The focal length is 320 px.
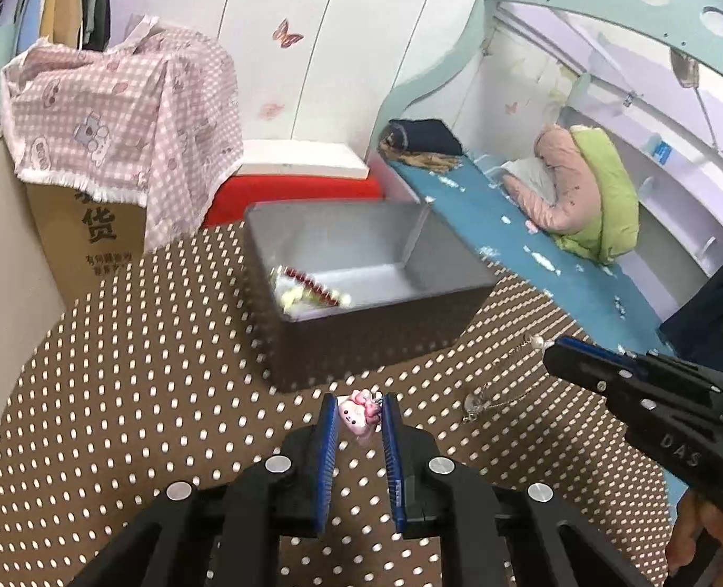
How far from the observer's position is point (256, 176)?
111.1 cm

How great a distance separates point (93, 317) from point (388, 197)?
1310 millimetres

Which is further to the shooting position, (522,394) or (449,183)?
(449,183)

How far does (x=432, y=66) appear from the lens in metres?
1.255

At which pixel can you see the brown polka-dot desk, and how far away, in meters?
[150,417], 0.147 meters

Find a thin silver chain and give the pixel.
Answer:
(473, 404)

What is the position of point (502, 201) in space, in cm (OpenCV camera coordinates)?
(65.0, -43.8, 137.9)

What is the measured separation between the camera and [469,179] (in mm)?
1442

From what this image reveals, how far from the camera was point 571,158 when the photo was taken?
1.159m

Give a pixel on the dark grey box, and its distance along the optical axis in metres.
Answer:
(377, 332), 0.176 metres

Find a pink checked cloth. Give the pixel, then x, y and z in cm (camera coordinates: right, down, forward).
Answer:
[119,122], at (-47.5, -35.4, 44.7)

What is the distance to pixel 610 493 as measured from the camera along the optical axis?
0.563 ft

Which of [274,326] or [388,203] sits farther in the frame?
[388,203]

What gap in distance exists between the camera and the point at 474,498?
63 mm

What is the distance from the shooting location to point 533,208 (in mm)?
1313

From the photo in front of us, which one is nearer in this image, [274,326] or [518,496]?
[518,496]

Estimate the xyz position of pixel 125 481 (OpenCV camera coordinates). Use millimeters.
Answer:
(-125, 95, 116)

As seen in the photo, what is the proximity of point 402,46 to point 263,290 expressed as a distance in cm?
152.1

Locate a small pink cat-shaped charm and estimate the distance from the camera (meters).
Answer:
[358,417], 0.129 meters

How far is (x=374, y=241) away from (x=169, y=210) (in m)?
0.541

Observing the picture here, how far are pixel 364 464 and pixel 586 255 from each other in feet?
5.032

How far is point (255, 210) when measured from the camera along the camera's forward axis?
0.630 ft
